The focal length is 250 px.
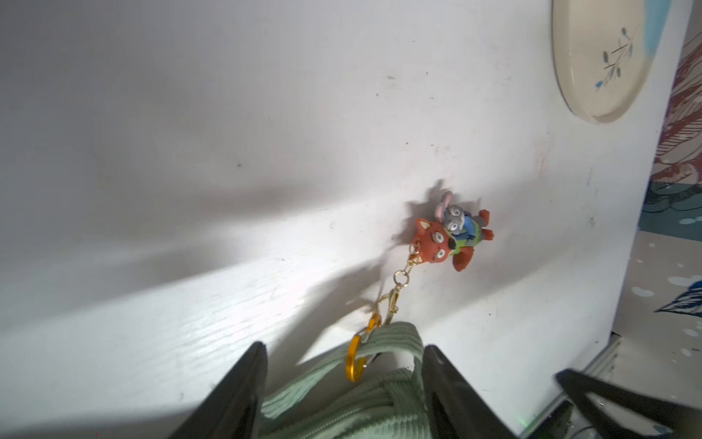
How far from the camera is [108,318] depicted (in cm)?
10.1

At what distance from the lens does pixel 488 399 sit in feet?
0.918

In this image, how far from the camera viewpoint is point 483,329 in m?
0.243

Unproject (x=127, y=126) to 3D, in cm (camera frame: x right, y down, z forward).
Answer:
(-8.2, -3.1, 9.2)

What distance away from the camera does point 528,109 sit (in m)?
0.206

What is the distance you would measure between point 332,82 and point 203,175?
0.243 ft

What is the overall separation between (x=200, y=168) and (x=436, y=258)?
5.42 inches

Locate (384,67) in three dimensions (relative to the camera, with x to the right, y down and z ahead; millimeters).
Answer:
(21, -76, 136)

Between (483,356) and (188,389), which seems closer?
(188,389)

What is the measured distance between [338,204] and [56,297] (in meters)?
0.120

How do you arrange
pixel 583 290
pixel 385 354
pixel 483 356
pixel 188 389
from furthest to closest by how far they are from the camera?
pixel 583 290 → pixel 483 356 → pixel 385 354 → pixel 188 389

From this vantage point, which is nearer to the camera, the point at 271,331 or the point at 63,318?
the point at 63,318

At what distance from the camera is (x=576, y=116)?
24.5cm

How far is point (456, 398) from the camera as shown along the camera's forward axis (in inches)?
2.68

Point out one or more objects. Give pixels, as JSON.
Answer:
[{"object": "strap", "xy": [395, 334]}]

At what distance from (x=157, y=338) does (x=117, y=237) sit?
47 millimetres

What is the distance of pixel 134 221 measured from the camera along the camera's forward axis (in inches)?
3.88

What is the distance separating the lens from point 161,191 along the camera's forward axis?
101 mm
